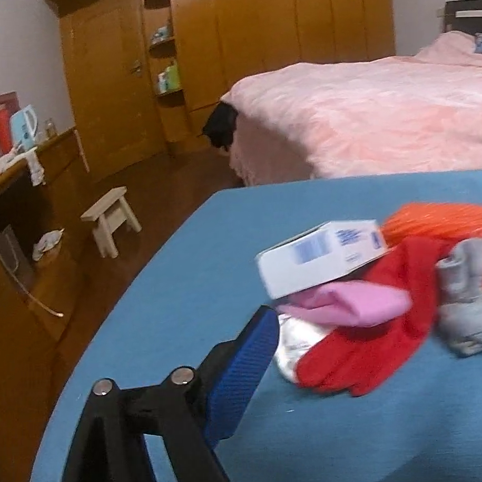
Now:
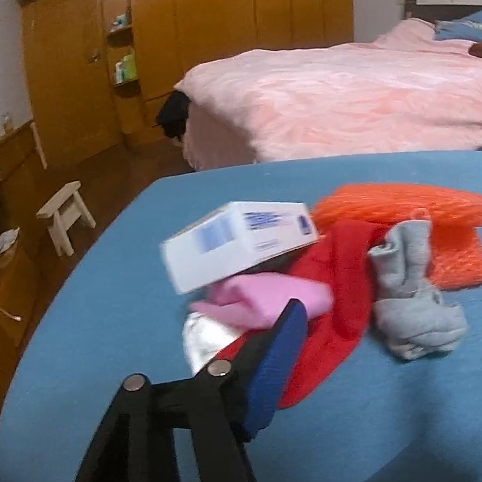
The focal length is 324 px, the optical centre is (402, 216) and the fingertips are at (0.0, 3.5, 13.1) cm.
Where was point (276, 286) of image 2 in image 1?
[367, 292]
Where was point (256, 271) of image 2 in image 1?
[347, 279]
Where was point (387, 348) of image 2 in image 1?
[448, 346]
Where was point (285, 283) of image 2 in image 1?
[373, 290]
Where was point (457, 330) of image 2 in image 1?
out of view
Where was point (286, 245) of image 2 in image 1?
[365, 258]
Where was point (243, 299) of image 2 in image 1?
[338, 302]
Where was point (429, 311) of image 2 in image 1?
out of view
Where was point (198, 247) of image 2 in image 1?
[295, 259]
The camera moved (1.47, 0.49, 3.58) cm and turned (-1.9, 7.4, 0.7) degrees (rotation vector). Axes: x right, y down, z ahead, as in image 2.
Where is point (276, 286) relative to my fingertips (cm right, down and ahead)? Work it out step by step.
Match in image 1: (367, 292)
Lens distortion: too large to triangulate
Depth: about 13.1 cm
Right of the camera: about -5.5 cm
Down from the camera: about 3.0 cm
From the fingertips = (right, down, depth) - fingertips = (-5.5, 3.0, 13.1) - (0.0, 3.5, 13.1) = (-5.5, -0.5, 0.0) cm
Would the fingertips close on that exact spot? no
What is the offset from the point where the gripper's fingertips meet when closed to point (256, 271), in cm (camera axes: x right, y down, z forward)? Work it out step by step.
Match in image 1: (347, 279)
Lens distortion: too large to triangulate
Depth: about 15.6 cm
Right of the camera: about -7.7 cm
Down from the camera: about 2.9 cm
From the fingertips = (right, down, depth) - fingertips = (-7.7, 2.9, 15.6) - (0.0, 3.5, 13.1) = (-7.7, -0.6, 2.5) cm
Would the fingertips close on that exact spot? no
